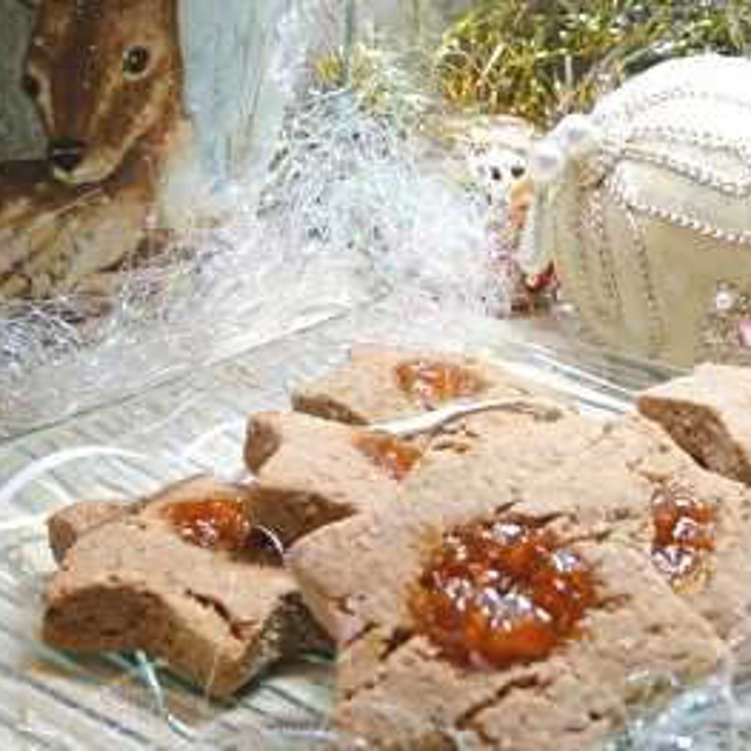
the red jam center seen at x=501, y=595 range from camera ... 0.350 metres
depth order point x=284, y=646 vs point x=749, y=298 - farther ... point x=749, y=298
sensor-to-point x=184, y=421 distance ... 0.452 metres
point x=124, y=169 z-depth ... 0.436 metres
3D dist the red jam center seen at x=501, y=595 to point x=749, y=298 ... 0.167 metres
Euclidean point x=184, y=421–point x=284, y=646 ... 0.083 metres
